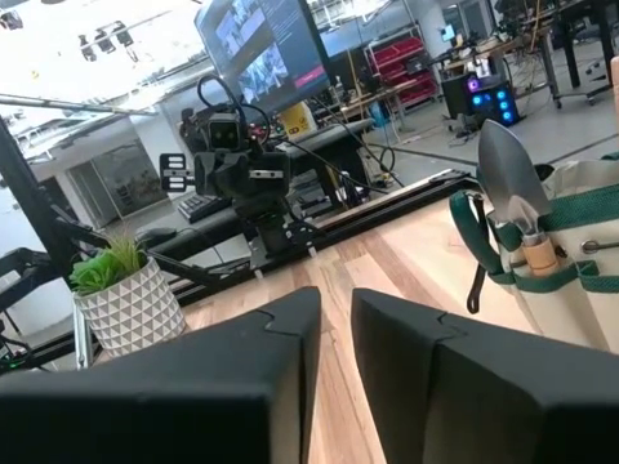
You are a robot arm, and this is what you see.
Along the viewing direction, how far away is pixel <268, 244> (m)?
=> approximately 0.789m
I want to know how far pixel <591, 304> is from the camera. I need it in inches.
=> approximately 10.6in
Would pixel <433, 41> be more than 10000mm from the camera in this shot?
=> no
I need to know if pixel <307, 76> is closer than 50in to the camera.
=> yes
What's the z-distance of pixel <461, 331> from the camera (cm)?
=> approximately 6.6cm
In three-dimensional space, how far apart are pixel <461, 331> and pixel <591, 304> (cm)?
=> approximately 25.7cm
